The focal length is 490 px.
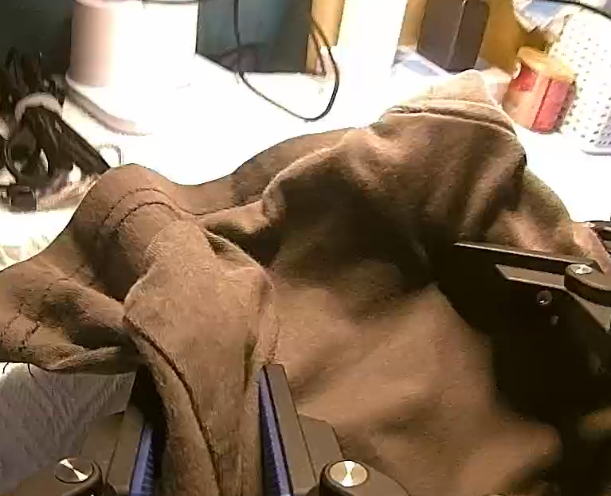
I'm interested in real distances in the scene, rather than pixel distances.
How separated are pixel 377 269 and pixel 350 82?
0.767 feet

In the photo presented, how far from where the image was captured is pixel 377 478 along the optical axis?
75 millimetres

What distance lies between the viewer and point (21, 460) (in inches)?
4.95

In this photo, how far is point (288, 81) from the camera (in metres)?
0.358

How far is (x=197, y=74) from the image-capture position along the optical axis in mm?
314

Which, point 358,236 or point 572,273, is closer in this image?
point 572,273

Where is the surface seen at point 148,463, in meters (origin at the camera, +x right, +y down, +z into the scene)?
(-0.027, 0.038, 0.077)

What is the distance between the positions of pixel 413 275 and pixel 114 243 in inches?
3.54

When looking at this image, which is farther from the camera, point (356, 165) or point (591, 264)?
point (356, 165)

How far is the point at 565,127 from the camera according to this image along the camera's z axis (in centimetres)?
40.4

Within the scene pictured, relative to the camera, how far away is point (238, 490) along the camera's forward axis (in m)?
0.085

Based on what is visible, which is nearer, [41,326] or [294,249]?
[41,326]

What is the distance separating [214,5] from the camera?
32.5 cm

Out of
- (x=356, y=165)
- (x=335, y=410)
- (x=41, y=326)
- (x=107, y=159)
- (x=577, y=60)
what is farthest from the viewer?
(x=577, y=60)

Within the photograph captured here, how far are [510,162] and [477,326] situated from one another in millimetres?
53

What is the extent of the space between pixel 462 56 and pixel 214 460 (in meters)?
0.382

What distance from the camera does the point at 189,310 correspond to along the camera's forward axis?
94mm

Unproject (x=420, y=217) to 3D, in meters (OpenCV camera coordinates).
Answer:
(0.035, -0.009, 0.147)

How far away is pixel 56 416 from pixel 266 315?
84 mm

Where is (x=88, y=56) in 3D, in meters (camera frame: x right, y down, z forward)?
(-0.129, -0.121, 0.263)

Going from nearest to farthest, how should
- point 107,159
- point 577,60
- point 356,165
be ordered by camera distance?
1. point 356,165
2. point 107,159
3. point 577,60

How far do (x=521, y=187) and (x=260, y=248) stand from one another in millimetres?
88

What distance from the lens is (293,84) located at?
0.357 m
